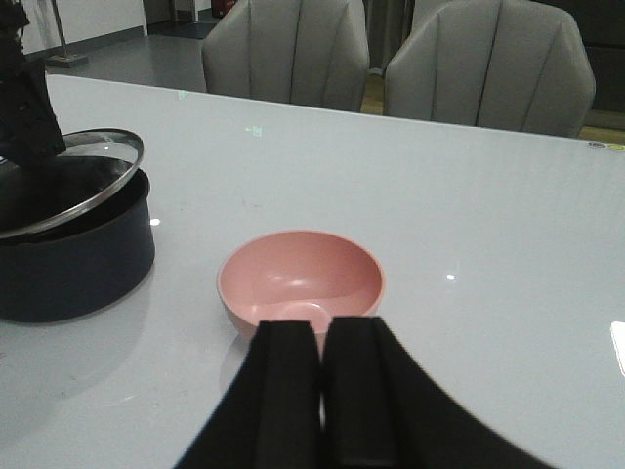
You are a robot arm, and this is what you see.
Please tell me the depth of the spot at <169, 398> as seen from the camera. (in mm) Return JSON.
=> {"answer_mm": 355}
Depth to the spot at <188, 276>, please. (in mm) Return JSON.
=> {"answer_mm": 477}
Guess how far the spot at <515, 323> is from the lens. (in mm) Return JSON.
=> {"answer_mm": 428}
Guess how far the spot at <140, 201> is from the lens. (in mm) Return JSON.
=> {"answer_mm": 428}
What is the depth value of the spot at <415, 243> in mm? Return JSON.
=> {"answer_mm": 534}
